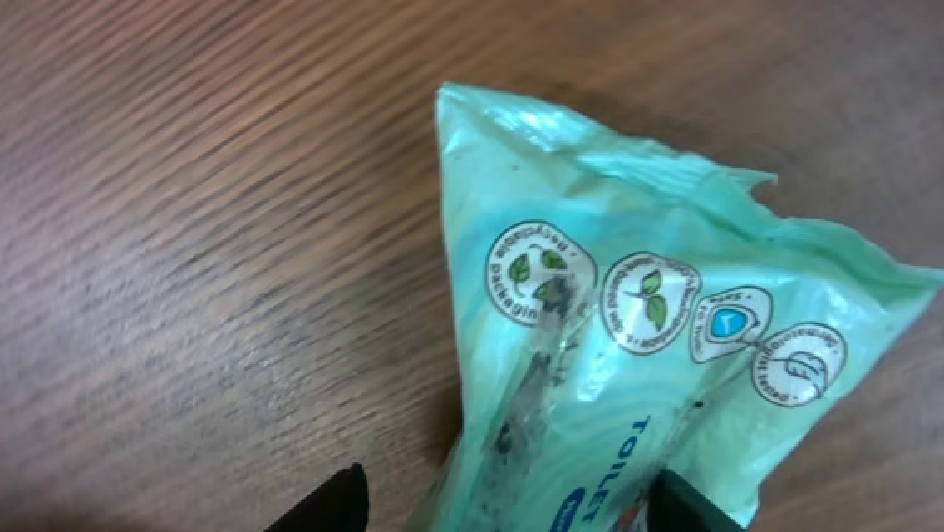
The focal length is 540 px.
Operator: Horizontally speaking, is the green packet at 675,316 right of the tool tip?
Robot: yes
